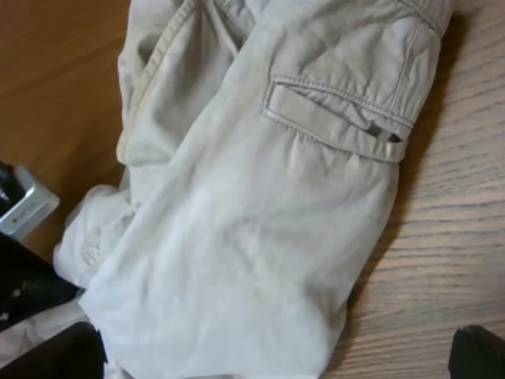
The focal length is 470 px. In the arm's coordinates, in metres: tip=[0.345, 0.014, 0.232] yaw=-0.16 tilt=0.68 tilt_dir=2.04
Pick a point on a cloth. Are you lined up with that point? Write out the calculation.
Cloth: pixel (281, 53)
Spot straight below the gripper: (431, 265)
Gap right in the image ≈ -0.049 m
Gap up in the image ≈ 0.108 m
Image right, in the arm's axes = (cos(yaw), sin(yaw)) = (cos(-0.16), sin(-0.16)) = (0.987, -0.159)
Image up, in the arm's axes = (-sin(yaw), cos(yaw)) = (0.159, 0.987)
Move = gap right × image right + gap up × image up = -0.049 × (0.987, -0.159) + 0.108 × (0.159, 0.987) = (-0.031, 0.114) m
New position = tip + move = (0.345, 0.014) + (-0.031, 0.114) = (0.314, 0.128) m
Distance to move = √((-0.031)² + 0.114²) = 0.118 m
Lined up (within 0.02 m)? 0.118 ≥ 0.02, so no
